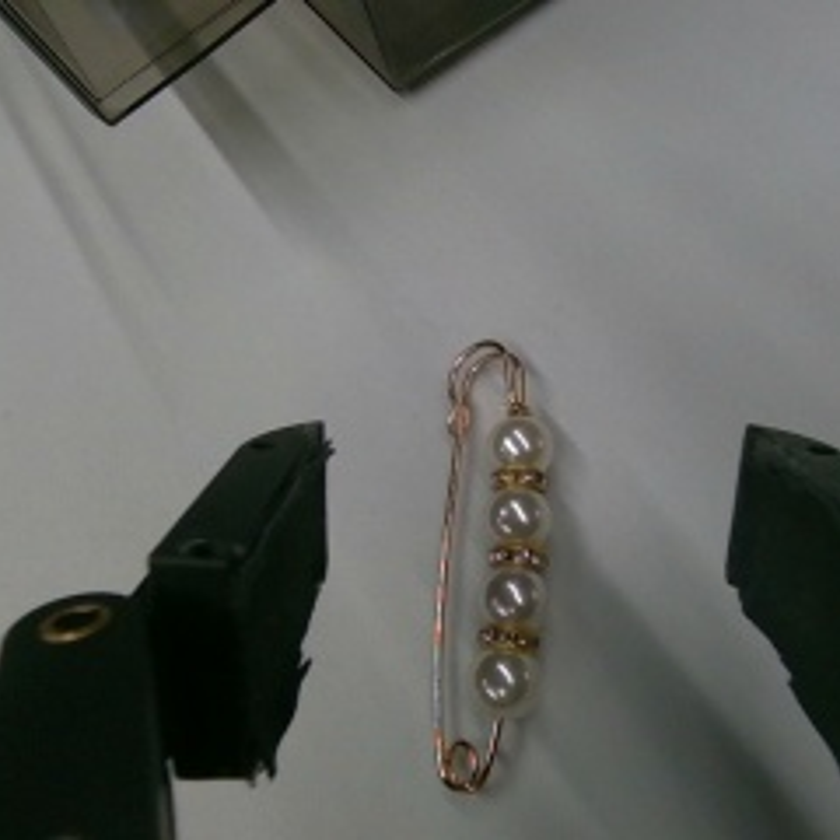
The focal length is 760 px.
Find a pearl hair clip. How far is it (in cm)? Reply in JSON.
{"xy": [519, 516], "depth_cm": 12.9}
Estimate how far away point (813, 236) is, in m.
0.142
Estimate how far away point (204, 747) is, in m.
0.067
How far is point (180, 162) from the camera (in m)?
0.188
